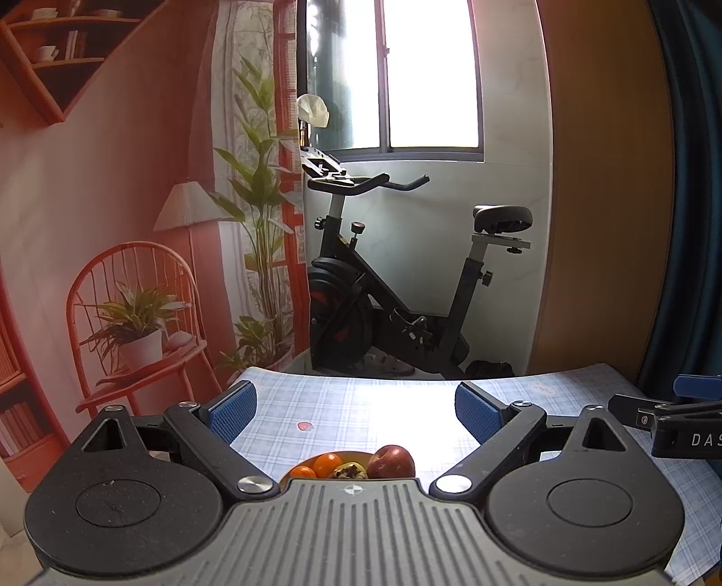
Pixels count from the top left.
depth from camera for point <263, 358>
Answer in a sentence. Point <263, 358> lies at roughly 111.9 cm from the camera.
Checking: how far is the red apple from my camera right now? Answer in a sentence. Relative to the camera, the red apple sits at a depth of 35.4 cm.
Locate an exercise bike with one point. <382, 287>
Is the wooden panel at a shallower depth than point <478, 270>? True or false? true
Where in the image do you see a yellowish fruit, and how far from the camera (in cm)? <349, 471>, 37.6 cm
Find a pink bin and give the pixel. I don't see the pink bin anywhere in the frame.
